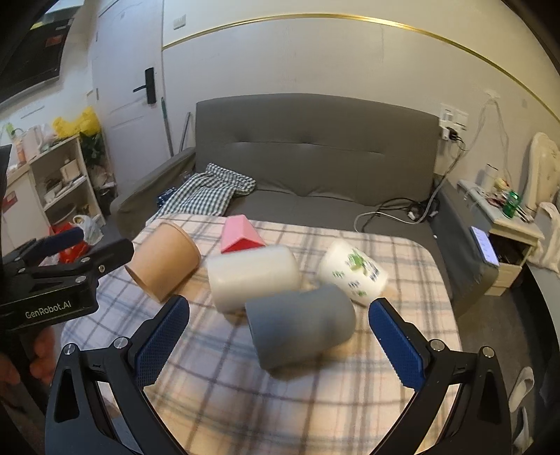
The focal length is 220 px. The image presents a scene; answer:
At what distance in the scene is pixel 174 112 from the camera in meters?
1.03

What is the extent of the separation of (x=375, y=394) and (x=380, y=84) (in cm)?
104.2

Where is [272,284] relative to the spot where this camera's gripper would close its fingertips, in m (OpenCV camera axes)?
(-0.009, 0.018, 0.107)

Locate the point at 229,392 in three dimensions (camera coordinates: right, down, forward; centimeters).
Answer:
(-5.1, 16.3, 17.5)

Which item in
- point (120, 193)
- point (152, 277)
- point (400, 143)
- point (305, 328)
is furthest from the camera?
point (120, 193)

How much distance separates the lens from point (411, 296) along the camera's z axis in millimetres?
266

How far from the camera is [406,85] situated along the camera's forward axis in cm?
65.5

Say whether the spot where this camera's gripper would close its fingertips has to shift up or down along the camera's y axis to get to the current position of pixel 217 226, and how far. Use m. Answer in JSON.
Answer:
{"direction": "up", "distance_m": 0.052}

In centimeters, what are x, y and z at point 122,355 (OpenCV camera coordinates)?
(-5.6, 4.3, 5.3)

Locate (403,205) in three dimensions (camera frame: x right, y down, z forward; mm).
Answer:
(542, -128, 831)

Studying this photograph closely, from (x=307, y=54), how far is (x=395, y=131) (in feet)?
1.70

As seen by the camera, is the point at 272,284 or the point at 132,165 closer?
the point at 272,284

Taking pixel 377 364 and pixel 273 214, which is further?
pixel 273 214

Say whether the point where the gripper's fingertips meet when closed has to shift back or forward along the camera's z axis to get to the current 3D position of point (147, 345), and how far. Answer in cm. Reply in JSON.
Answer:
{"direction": "back", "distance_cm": 6.7}

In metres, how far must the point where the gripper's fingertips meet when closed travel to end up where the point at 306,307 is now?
0.07

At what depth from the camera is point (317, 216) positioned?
31.57 inches

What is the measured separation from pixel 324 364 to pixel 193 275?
0.738 ft

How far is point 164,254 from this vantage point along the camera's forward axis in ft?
0.81

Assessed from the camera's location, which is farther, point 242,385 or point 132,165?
point 132,165

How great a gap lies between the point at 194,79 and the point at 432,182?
1301 mm

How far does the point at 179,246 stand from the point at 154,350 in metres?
0.22

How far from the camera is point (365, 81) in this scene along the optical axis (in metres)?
0.71

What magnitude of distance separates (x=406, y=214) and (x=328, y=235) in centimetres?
62.7

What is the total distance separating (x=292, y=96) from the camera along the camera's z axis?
0.78 metres

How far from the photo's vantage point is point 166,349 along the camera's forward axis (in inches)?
2.95

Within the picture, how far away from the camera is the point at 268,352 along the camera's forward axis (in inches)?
6.55

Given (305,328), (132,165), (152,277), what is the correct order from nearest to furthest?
(305,328) → (152,277) → (132,165)
